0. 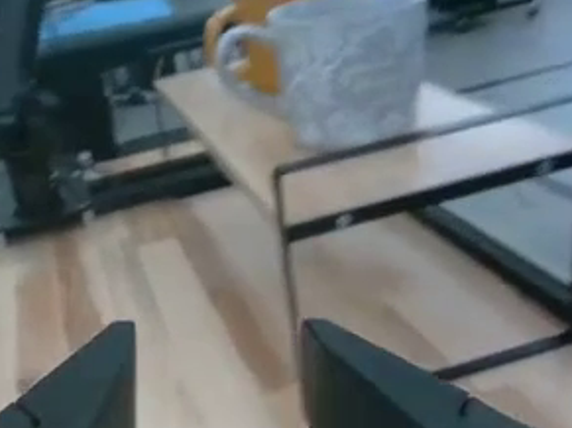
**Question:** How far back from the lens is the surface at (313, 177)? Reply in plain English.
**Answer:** The camera is separated from the surface at (313, 177) by 41.2cm.

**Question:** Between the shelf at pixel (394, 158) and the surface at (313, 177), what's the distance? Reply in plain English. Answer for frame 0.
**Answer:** The direct distance between the shelf at pixel (394, 158) and the surface at (313, 177) works out to 5.6cm.

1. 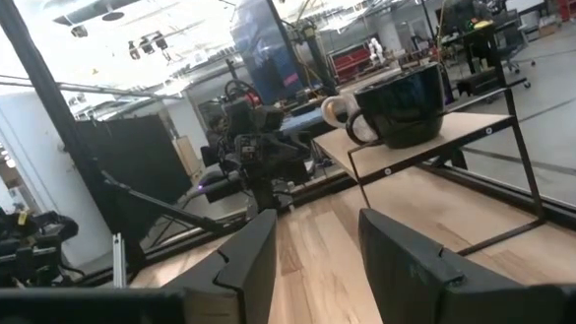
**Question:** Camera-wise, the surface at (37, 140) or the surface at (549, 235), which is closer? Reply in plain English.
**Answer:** Out of the surface at (37, 140) and the surface at (549, 235), closest to the camera is the surface at (549, 235).

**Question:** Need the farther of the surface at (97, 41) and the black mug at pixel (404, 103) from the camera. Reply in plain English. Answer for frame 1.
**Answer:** Comparing the surface at (97, 41) with the black mug at pixel (404, 103), the object at greater depth is the surface at (97, 41).

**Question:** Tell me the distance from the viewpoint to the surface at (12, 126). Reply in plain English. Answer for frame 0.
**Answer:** As far as I can tell, the surface at (12, 126) is 65.9cm from the camera.

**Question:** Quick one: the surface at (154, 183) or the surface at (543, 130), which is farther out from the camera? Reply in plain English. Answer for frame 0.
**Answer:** Of the surface at (543, 130) and the surface at (154, 183), the camera is farther from the surface at (154, 183).

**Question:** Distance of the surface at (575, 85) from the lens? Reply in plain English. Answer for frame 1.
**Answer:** The estimated depth of the surface at (575, 85) from the camera is 358.1cm.

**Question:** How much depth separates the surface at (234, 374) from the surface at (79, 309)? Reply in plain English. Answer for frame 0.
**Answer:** The surface at (79, 309) sits deeper in the scene than the surface at (234, 374), by 9.2cm.

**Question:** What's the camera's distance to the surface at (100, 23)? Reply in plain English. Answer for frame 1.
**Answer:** Along the camera's viewing axis, the surface at (100, 23) is 365.2cm out.

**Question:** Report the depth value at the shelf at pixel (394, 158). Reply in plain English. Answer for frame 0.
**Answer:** The z-distance from the camera to the shelf at pixel (394, 158) is 43.1cm.

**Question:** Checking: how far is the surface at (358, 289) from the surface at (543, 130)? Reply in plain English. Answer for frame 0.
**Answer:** The real-world distance between the surface at (358, 289) and the surface at (543, 130) is approximately 19.5cm.

